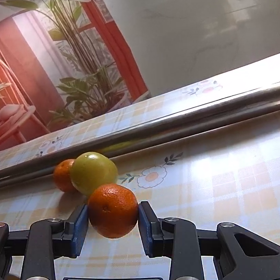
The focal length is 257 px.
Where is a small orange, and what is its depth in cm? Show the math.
Position in the image: (63, 175)
Edge pixels: (63, 160), (64, 192)
Span in pixels = sqrt((64 - 63)^2 + (192 - 160)^2) = 32 px
Real span: about 3.5 cm
Depth = focal length * real span / span in pixels = 257 * 3.5 / 32 = 28.1 cm
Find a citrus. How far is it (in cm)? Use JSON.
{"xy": [93, 173], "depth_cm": 24.4}
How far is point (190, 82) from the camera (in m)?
1.319
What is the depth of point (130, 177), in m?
0.266
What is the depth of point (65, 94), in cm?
102.2
